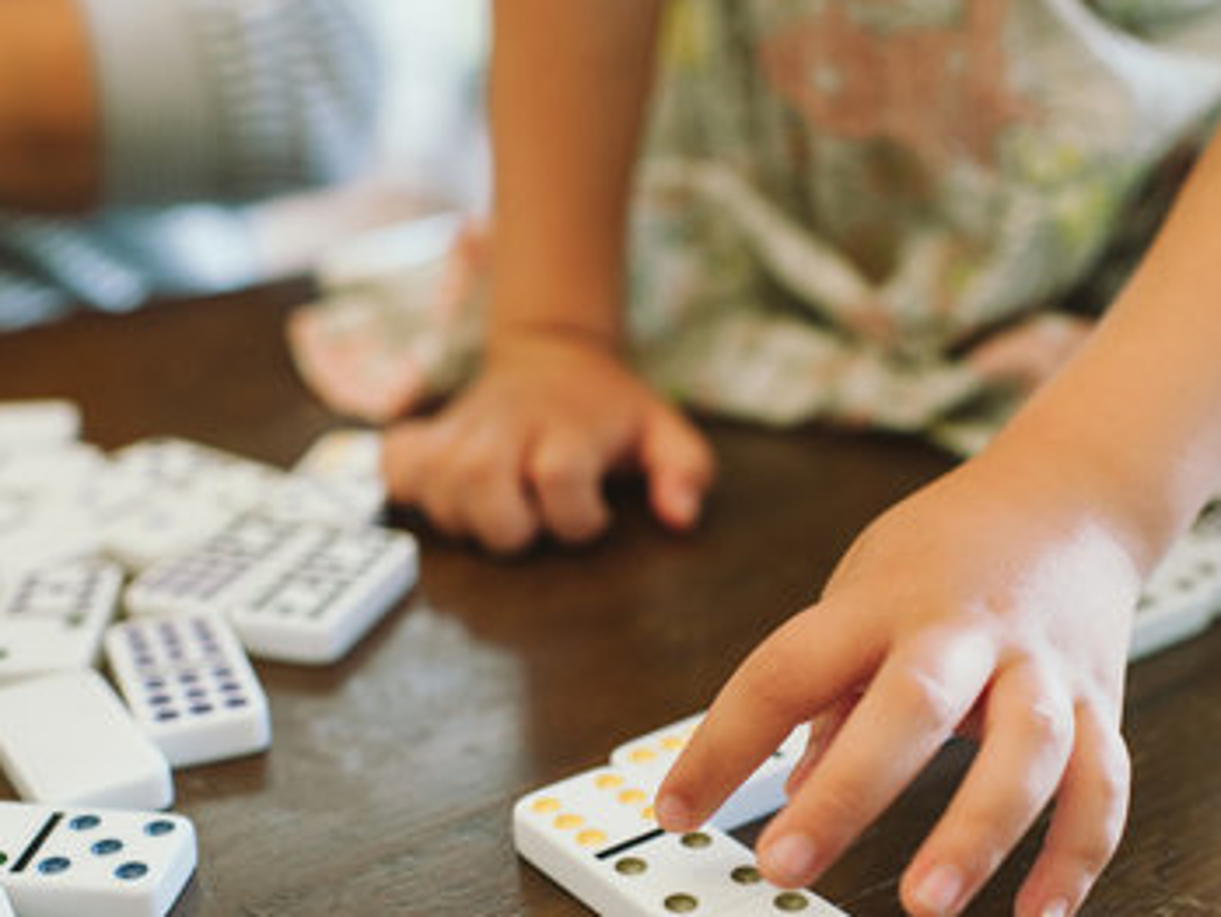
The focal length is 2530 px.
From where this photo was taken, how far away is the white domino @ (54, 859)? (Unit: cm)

around 39.6 centimetres

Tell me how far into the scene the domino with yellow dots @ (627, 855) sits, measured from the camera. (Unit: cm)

around 39.8 centimetres

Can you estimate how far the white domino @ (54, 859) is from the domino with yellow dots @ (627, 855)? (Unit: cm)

around 9.0 centimetres

